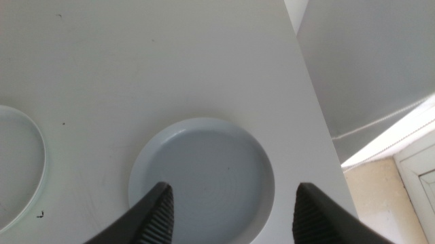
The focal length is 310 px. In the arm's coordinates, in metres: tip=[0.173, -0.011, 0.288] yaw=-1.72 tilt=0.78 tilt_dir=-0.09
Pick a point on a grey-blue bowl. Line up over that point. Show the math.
Grey-blue bowl: at (202, 178)
Where the gripper would land: (235, 242)
Offset right in the image ≈ -0.042 m
Offset up in the image ≈ 0.080 m
Image right, in the arm's axes = (cos(yaw), sin(yaw)) = (cos(-1.72), sin(-1.72)) = (-0.149, -0.989)
Image up, in the arm's axes = (-sin(yaw), cos(yaw)) = (0.989, -0.149)
Move = offset right × image right + offset up × image up = -0.042 × (-0.149, -0.989) + 0.080 × (0.989, -0.149) = (0.085, 0.030) m
Goal = tip + move = (0.173, -0.011) + (0.085, 0.030) = (0.258, 0.019) m
Distance to move = √(0.085² + 0.030²) = 0.090 m
Lined up before the move (within 0.02 m)? 0.090 ≥ 0.02, so no
